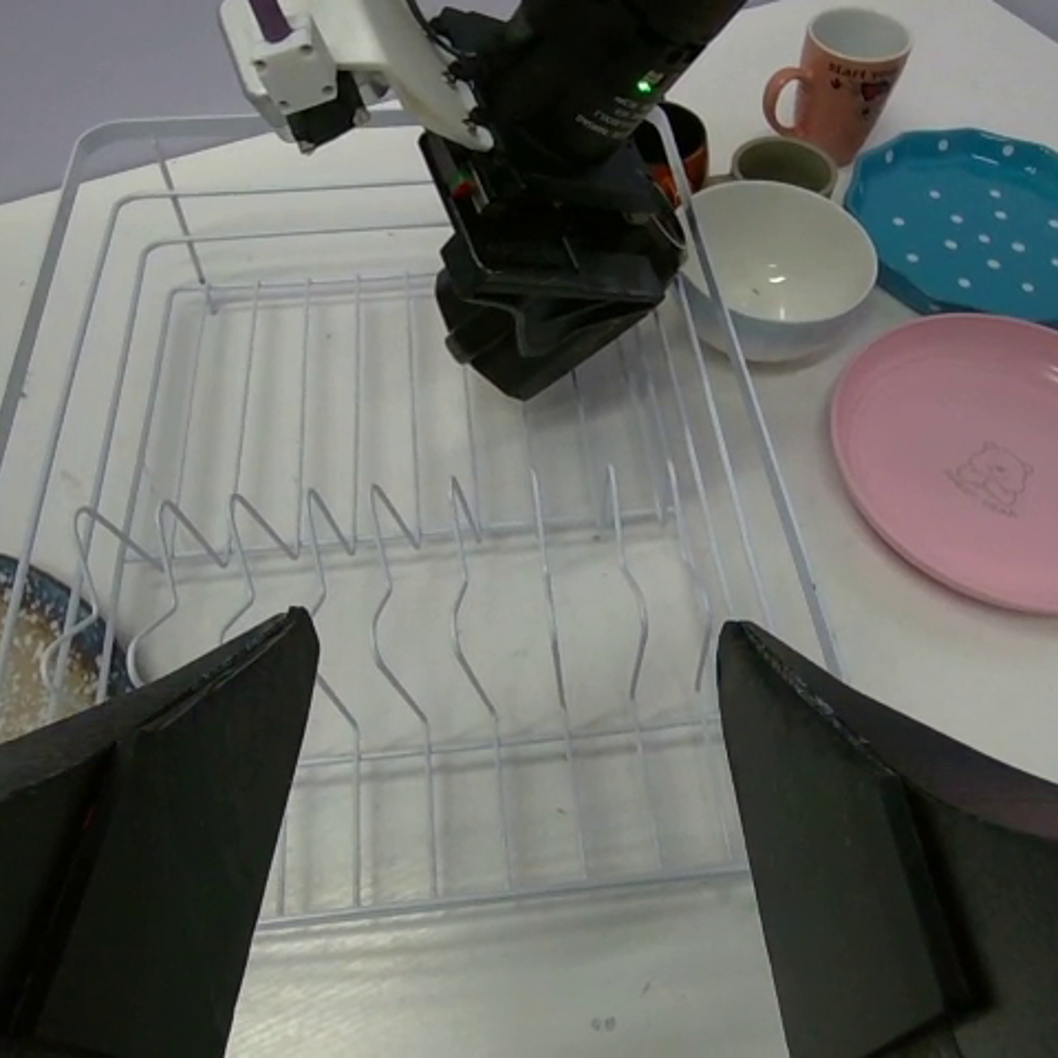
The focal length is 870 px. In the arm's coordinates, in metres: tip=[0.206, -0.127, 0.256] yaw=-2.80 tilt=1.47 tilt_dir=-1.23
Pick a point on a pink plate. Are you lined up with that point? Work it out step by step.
Pink plate: at (1003, 452)
Where the gripper would land if it went straight down: (511, 908)
Offset right in the image ≈ 0.266 m
Offset up in the image ≈ 0.242 m
Image right, in the arm's axes = (cos(yaw), sin(yaw)) = (cos(-2.80), sin(-2.80)) = (-0.942, -0.335)
Image up, in the arm's axes = (-sin(yaw), cos(yaw)) = (0.335, -0.942)
Move = offset right × image right + offset up × image up = 0.266 × (-0.942, -0.335) + 0.242 × (0.335, -0.942) = (-0.170, -0.317) m
New position = tip + move = (0.206, -0.127) + (-0.170, -0.317) = (0.036, -0.444) m
Distance to move = √((-0.170)² + (-0.317)²) = 0.360 m
Lined up (within 0.02 m)? 0.360 ≥ 0.02, so no
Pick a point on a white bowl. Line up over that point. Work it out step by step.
White bowl: at (794, 258)
Where the gripper would land if it went straight down: (511, 908)
Offset right in the image ≈ 0.158 m
Offset up in the image ≈ 0.366 m
Image right, in the arm's axes = (cos(yaw), sin(yaw)) = (cos(-2.80), sin(-2.80)) = (-0.942, -0.335)
Image up, in the arm's axes = (-sin(yaw), cos(yaw)) = (0.335, -0.942)
Move = offset right × image right + offset up × image up = 0.158 × (-0.942, -0.335) + 0.366 × (0.335, -0.942) = (-0.026, -0.398) m
New position = tip + move = (0.206, -0.127) + (-0.026, -0.398) = (0.180, -0.525) m
Distance to move = √((-0.026)² + (-0.398)²) = 0.399 m
Lined up before the move (within 0.02 m)? 0.399 ≥ 0.02, so no
